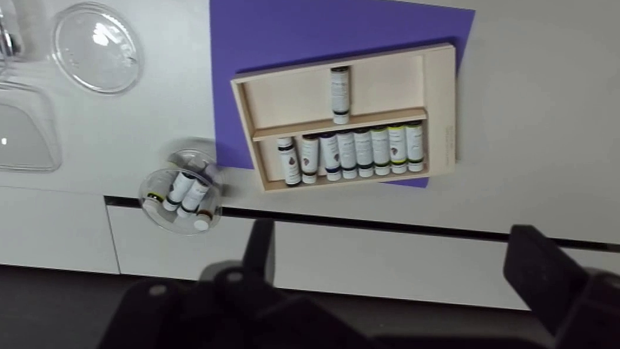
How far from the camera would you say the wooden rack at column 441, row 109 is?
A. 57.9 centimeters B. 6.4 centimeters C. 13.4 centimeters D. 27.8 centimeters
-> A
Determine the distance from the spot at pixel column 449, row 236 to the spot at pixel column 196, row 137.
A. 63.2 centimeters B. 21.8 centimeters C. 44.3 centimeters D. 31.1 centimeters
-> C
closer one? the spot at pixel column 471, row 331 / the spot at pixel column 162, row 7
A. the spot at pixel column 162, row 7 B. the spot at pixel column 471, row 331
-> A
How much further from the camera does the spot at pixel column 449, row 236 appear to be than the end bottle at column 289, row 161?
A. 3.8 centimeters B. 6.1 centimeters C. 9.8 centimeters
-> C
Could you estimate how far the spot at pixel column 111, row 254 is from the camera?
A. 122.5 centimeters B. 77.6 centimeters
-> B
In this photo, does the spot at pixel column 196, row 137 lie less than 200 centimeters from the point the shot was taken from?
A. No B. Yes
-> B
